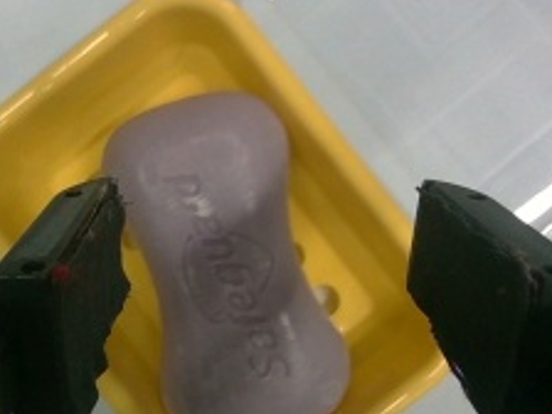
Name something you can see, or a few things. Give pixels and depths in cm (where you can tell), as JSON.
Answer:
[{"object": "yellow dish", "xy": [20, 139], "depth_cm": 14.2}, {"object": "clear lid", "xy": [486, 55]}, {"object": "soap", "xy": [227, 277], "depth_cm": 13.4}]

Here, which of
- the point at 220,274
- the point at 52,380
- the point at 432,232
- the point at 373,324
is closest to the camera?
the point at 52,380

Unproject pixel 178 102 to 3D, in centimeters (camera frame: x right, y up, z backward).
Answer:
(-2.6, 2.8, -14.2)

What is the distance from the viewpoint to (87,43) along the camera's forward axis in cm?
13.5

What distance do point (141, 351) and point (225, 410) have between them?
0.039 meters

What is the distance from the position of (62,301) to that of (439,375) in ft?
0.351

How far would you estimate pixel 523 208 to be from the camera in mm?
184

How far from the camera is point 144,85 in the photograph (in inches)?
6.24

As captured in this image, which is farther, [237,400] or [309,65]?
[309,65]

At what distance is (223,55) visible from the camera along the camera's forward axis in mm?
153

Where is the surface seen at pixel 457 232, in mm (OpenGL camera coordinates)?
(30, -4, -92)

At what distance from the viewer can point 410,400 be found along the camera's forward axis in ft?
0.470

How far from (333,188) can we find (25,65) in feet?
0.353

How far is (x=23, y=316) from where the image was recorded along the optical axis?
0.224 feet

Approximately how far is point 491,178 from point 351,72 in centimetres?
5.8

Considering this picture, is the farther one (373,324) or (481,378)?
(373,324)

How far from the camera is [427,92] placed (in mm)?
180

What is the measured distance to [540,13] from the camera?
0.604ft
